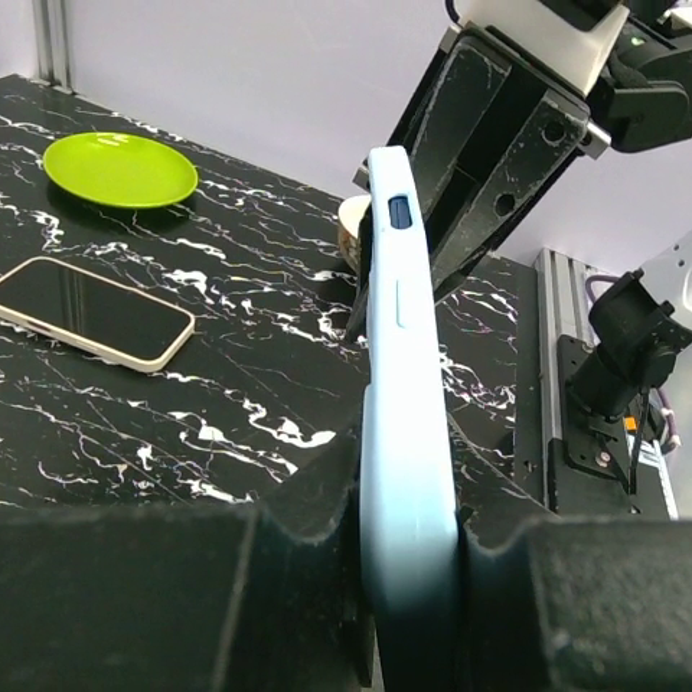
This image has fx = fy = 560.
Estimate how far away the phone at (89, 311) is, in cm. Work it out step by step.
Real span ≈ 15.5 cm
Edges: (2, 277), (179, 347)
Span in pixels = sqrt((179 - 2)^2 + (347 - 277)^2) = 190 px
Distance = focal length * real span / span in pixels = 560 * 15.5 / 190 = 45.7 cm
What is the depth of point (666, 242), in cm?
83.3
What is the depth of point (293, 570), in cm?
4.5
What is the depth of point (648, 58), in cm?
29.3
